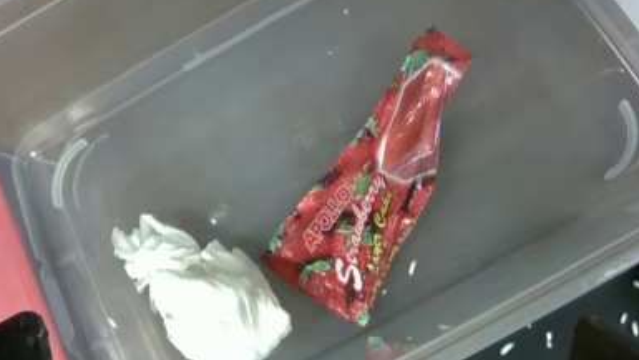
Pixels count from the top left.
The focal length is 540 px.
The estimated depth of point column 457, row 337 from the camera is 15.5 cm.
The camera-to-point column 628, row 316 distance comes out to 23.9 cm.
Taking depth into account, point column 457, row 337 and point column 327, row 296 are 9.6 cm apart.
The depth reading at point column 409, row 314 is 24.9 cm.
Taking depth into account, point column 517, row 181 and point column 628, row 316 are 7.3 cm apart.
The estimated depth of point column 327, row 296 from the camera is 24.4 cm.
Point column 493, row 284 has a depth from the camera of 24.2 cm.
